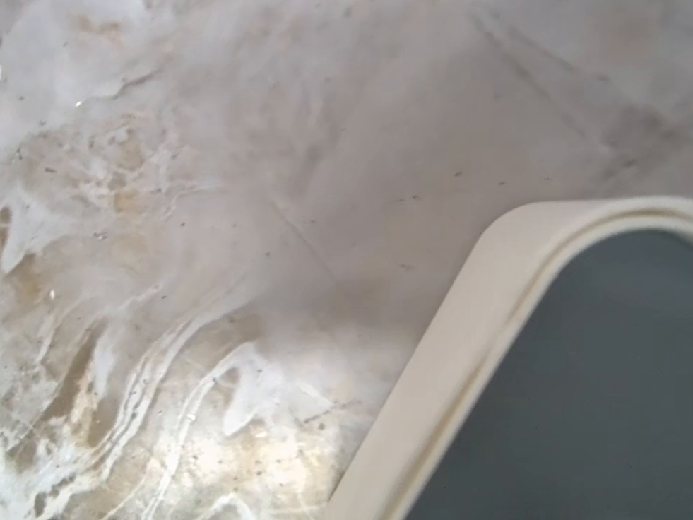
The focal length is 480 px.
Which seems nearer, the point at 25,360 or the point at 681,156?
the point at 681,156

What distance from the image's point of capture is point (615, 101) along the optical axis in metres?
0.129

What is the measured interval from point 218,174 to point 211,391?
0.065 m

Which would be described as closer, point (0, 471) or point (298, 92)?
point (298, 92)

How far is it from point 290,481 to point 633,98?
0.139 m

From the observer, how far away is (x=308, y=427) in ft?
0.481

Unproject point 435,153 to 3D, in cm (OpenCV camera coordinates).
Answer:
(2.4, -2.7, 13.5)

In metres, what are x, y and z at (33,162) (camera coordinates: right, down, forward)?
(-0.105, -0.030, 0.150)

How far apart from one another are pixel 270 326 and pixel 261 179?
0.138 ft

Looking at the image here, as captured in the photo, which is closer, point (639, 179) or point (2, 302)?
point (639, 179)

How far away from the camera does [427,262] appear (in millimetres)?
138

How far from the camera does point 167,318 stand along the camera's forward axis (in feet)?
0.488

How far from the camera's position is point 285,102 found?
0.456 feet

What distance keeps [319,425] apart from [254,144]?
0.271ft

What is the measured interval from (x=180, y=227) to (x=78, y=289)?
0.043m

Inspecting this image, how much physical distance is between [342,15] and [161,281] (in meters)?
0.092

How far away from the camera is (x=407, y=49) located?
134 millimetres

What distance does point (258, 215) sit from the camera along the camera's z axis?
0.142 metres

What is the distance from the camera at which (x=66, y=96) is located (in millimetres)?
147

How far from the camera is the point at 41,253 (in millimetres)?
153

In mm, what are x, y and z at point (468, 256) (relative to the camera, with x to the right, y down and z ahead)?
(33, -1, 135)
